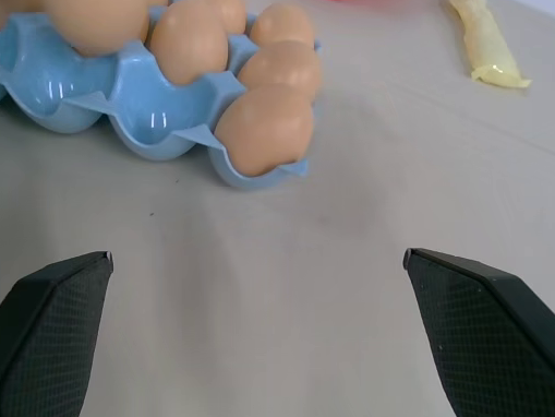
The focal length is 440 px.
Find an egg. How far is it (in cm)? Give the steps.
Position in the image: (265, 129)
Edge pixels: (224, 145), (311, 111)
Span in pixels = √((311 - 224)² + (145 - 111)²) = 93 px
Actual span ≈ 3.8 cm
Distance from the camera = focal length × actual span / span in pixels = 440 × 3.8 / 93 = 18.0 cm
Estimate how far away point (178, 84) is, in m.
0.192
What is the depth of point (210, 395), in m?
0.140
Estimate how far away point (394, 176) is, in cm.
23.2
